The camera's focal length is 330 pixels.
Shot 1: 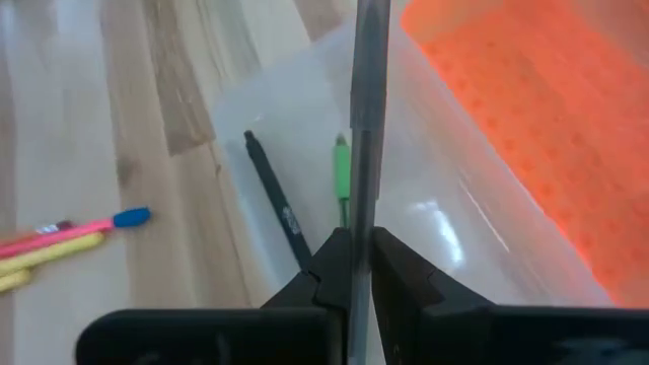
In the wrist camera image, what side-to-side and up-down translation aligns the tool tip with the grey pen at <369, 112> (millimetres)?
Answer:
right: 2 millimeters / up: 42 millimeters
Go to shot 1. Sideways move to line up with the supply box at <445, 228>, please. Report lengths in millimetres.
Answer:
right: 61 millimeters
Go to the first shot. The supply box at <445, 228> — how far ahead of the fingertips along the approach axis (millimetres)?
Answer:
approximately 78 millimeters
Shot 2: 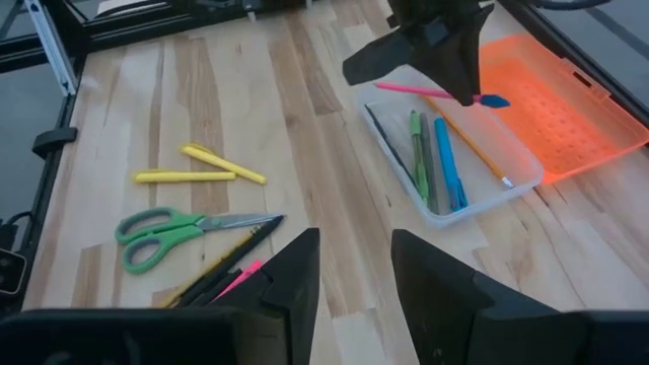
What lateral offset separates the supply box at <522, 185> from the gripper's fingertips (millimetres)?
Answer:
right: 190 millimeters
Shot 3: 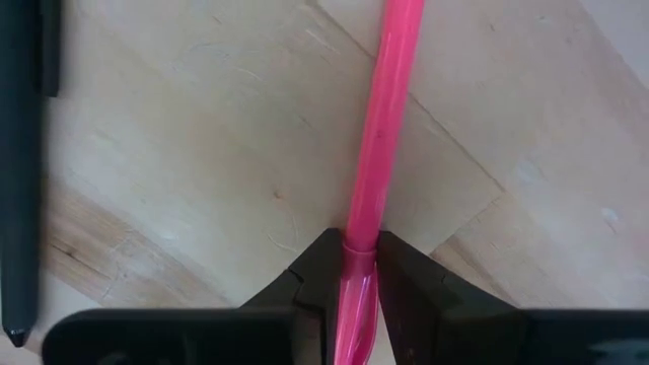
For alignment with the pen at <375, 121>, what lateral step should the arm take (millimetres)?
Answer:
right: 3 millimeters
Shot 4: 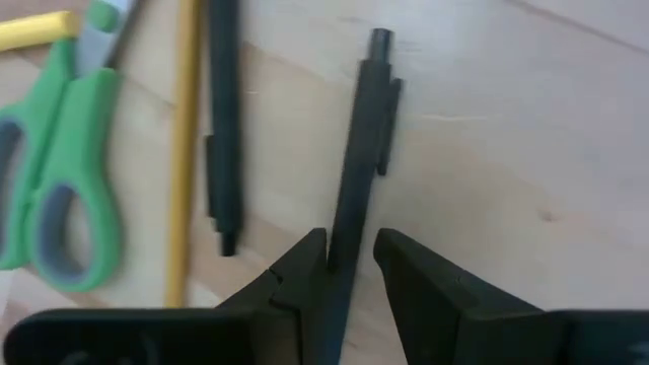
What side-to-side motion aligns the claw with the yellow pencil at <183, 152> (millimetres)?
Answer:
left: 61 millimeters
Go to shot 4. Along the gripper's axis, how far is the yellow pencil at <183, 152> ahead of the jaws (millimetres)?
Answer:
approximately 18 millimeters
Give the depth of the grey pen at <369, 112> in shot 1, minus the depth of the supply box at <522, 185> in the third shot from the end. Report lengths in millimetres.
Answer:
-238 millimeters
